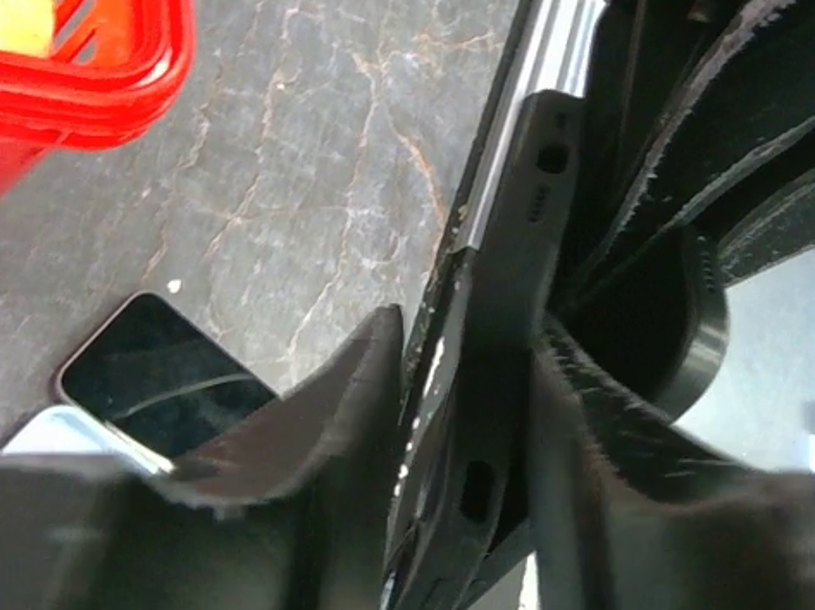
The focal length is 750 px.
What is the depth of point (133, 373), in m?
0.38
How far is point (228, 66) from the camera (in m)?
0.48
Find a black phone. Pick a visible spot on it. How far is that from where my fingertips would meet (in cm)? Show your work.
Where the fingertips would meet: pixel (461, 321), depth ≈ 14.9 cm
Black phone: pixel (150, 376), depth ≈ 38.1 cm
Forward = object depth - fingertip depth = 38.1 - 14.9 = 23.2 cm
Right of the fingertips ≈ -16.2 cm
Down from the fingertips ≈ 5.8 cm
Total distance = sqrt(forward^2 + right^2 + down^2) = sqrt(23.2^2 + (-16.2)^2 + 5.8^2) = 28.9 cm
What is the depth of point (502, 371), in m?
0.14
